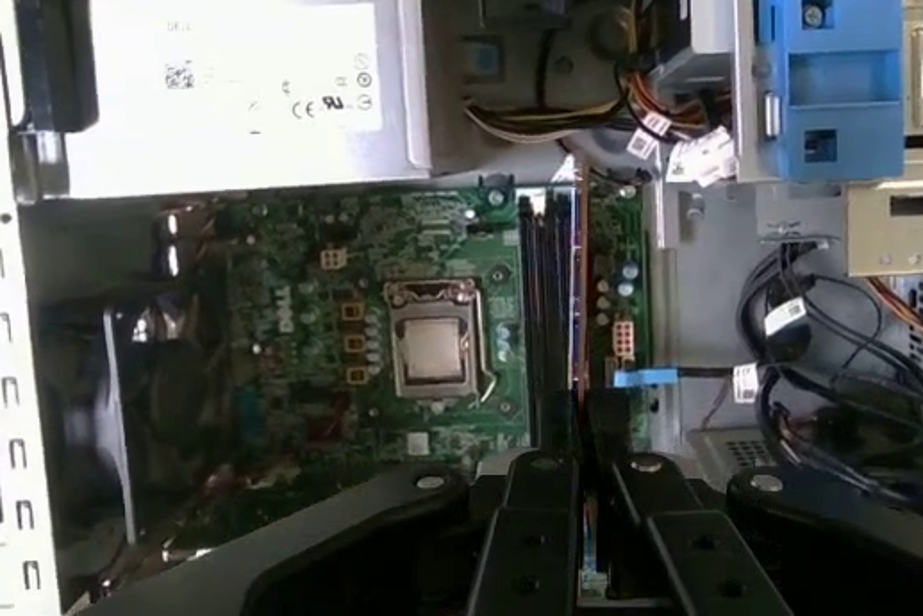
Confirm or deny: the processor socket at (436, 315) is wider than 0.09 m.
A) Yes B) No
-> B) No
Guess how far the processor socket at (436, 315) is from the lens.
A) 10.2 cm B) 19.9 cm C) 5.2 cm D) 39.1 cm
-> D) 39.1 cm
